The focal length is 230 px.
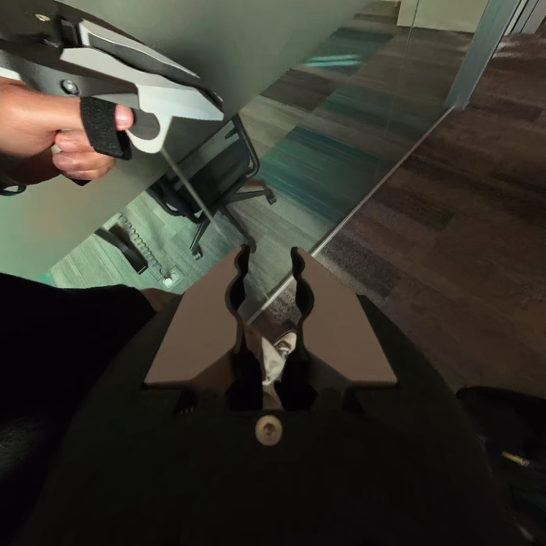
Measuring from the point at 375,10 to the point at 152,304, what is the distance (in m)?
3.682

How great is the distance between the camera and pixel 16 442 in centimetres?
13.2

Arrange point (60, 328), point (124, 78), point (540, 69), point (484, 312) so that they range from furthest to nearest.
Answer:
point (540, 69) > point (484, 312) > point (60, 328) > point (124, 78)

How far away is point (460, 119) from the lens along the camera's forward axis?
156.8 cm

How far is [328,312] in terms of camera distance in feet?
0.281

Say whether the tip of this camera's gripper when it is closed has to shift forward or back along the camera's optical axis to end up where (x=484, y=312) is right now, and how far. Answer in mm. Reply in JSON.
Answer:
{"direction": "forward", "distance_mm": 915}

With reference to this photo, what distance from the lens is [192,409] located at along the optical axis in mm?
65

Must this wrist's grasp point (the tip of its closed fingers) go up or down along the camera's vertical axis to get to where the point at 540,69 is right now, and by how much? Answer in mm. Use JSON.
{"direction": "up", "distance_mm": 1404}

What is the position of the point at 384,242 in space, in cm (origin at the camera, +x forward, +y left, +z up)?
(131.5, -63.8, 17.6)

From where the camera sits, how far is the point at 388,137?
1639 millimetres

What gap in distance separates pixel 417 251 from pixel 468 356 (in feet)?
1.785

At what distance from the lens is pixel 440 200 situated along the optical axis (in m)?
1.351

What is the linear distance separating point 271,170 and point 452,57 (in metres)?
1.740

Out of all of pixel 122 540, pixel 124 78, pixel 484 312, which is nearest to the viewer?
pixel 122 540

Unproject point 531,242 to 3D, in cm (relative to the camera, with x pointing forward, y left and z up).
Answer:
(115.1, -129.7, 15.5)

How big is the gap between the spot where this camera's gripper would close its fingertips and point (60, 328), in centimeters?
19.2

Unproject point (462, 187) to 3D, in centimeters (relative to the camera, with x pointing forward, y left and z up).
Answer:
(135.4, -111.9, 50.7)

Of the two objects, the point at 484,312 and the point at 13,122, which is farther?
the point at 484,312

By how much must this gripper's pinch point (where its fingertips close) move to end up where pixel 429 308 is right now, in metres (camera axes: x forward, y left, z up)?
(0.970, -0.767, -0.189)

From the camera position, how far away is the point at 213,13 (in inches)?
15.28

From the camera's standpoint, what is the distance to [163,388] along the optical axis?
62 mm

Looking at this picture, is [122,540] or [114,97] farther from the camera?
[114,97]

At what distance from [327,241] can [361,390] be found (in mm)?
1386

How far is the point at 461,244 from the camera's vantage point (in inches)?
47.99

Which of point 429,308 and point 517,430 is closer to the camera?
point 517,430

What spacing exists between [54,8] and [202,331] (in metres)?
0.238

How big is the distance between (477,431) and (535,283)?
0.942m
